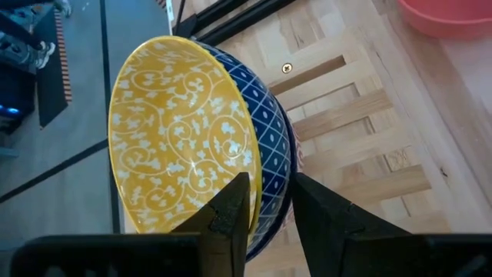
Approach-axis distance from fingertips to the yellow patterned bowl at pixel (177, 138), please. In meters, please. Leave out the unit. 0.077
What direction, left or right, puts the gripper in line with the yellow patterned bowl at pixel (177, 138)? left
